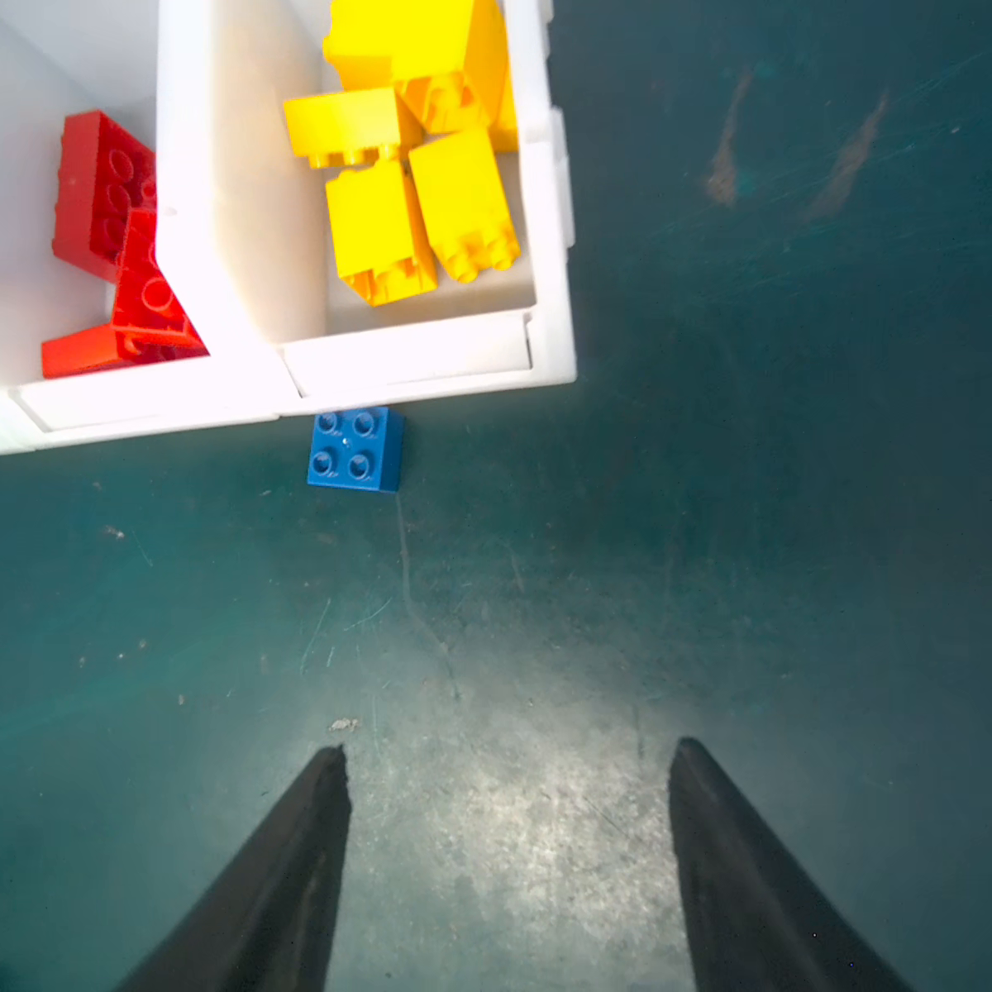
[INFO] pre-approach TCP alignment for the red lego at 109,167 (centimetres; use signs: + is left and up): [17.6, 8.5]
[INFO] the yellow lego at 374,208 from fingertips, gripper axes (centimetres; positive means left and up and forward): [4.5, 7.1, 17.7]
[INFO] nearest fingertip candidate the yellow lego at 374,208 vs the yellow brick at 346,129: yellow lego
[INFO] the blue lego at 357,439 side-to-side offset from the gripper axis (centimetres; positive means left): 5.4
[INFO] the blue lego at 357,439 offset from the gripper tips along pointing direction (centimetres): 14.5
